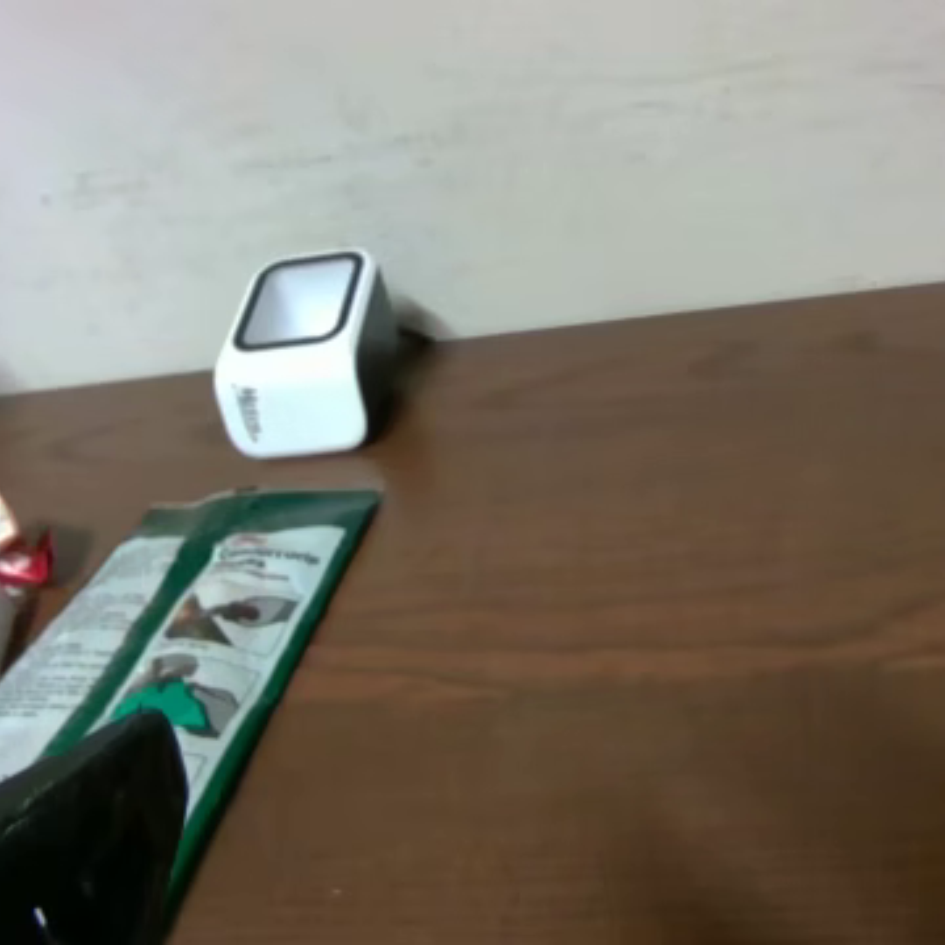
Measured along the approach axis, the fingertips are short of the scanner by 0.398 m.
The Euclidean distance from the gripper fingertips to the packet is 0.317 m.
Centering the tool tip on the scanner calls for a sideways translation of 0.169 m left.
